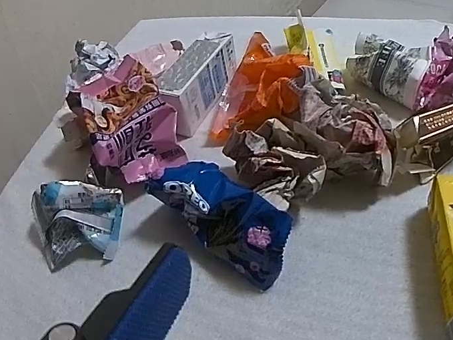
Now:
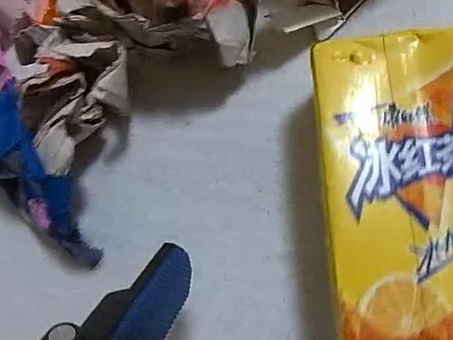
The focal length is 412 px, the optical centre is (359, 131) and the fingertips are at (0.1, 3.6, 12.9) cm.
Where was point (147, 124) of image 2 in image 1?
[313, 214]
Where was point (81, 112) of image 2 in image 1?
[291, 189]
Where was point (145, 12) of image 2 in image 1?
[342, 144]
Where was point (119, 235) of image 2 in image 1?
[287, 274]
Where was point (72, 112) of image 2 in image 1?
[283, 188]
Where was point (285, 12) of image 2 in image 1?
[405, 164]
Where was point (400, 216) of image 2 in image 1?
out of view
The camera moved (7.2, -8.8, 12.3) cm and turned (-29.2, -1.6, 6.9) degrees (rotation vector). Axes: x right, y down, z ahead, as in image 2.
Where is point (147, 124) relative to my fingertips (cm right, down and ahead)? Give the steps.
In image 1: (313, 214)
Lens distortion: too large to triangulate
Depth by eye ≈ 17.7 cm
Right of the camera ≈ -10.1 cm
Down from the camera ≈ -0.3 cm
From the fingertips = (right, down, depth) - fingertips = (-10.1, -0.3, 17.7) - (0.1, 3.6, 12.9) = (-10.2, -3.9, 4.8) cm
Is that point where the fingertips would close? no
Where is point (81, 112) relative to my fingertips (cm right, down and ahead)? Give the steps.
In image 1: (291, 189)
Lens distortion: too large to triangulate
Depth by eye ≈ 14.8 cm
Right of the camera ≈ -12.0 cm
Down from the camera ≈ -0.8 cm
From the fingertips = (right, down, depth) - fingertips = (-12.0, -0.8, 14.8) - (0.1, 3.6, 12.9) = (-12.1, -4.4, 1.9) cm
Is that point where the fingertips would close? no
